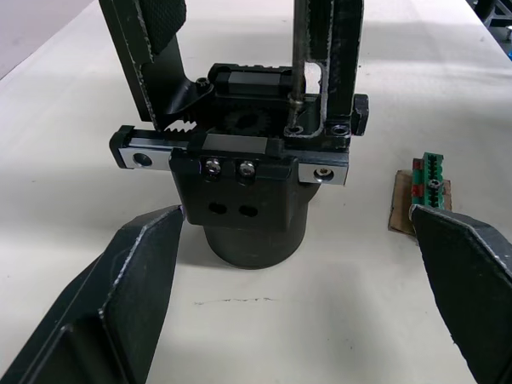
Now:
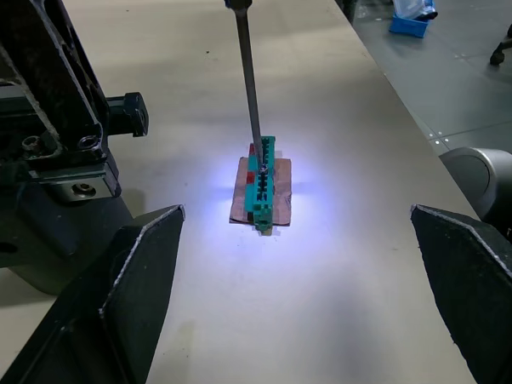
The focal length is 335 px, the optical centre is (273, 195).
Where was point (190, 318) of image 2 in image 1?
[355, 311]
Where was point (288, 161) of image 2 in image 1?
[448, 182]
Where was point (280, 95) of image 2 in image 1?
[435, 118]
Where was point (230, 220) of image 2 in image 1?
[390, 228]
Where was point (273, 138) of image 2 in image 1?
[441, 156]
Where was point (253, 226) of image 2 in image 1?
[413, 238]
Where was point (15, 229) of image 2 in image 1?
[270, 195]
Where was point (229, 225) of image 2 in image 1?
[388, 232]
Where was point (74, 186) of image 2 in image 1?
[316, 169]
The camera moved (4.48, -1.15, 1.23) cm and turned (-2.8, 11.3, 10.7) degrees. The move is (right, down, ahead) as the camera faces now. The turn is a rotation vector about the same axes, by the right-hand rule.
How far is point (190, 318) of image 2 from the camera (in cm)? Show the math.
Same point in image 1: (355, 311)
Lens distortion: small
Corrected for the turn = (355, 311) rotated by (2.8, -11.3, -10.7) degrees = (305, 279)
Shift in x = 305 - 190 = 115 px
Pixels from centre = 305 - 273 = 32 px
Depth = (focal length · move right - pixels from centre · move ahead) / shift = (335 · 4.48 - 32 · 1.23) / 115 = (1500.8 - 39.36) / 115 = 1461.44 / 115 = 12.7 cm
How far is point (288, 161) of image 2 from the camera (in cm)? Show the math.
Same point in image 1: (448, 182)
Lens distortion: small
Corrected for the turn = (448, 182) rotated by (2.8, -11.3, -10.7) degrees = (365, 143)
Shift in x = 365 - 288 = 77 px
Pixels from centre = 365 - 273 = 92 px
Depth = (focal length · move right - pixels from centre · move ahead) / shift = (335 · 4.48 - 92 · 1.23) / 77 = (1500.8 - 113.16) / 77 = 1387.64 / 77 = 18.0 cm
